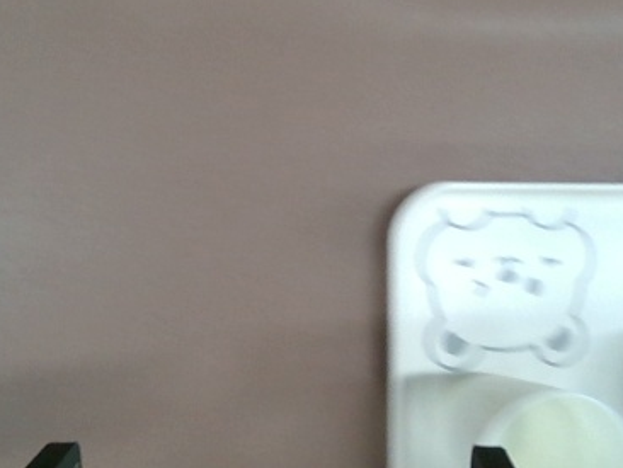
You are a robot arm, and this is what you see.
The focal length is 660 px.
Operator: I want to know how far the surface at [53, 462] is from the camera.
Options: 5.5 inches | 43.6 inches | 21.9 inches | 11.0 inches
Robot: 5.5 inches
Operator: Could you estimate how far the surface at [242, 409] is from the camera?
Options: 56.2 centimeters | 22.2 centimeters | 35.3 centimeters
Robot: 35.3 centimeters
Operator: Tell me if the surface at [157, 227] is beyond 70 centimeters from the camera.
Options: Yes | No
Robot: No
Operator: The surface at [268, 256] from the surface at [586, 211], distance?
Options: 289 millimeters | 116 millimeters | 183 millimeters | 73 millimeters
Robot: 183 millimeters
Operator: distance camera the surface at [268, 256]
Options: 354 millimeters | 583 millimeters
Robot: 354 millimeters
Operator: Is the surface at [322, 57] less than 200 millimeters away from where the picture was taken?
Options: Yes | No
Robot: No
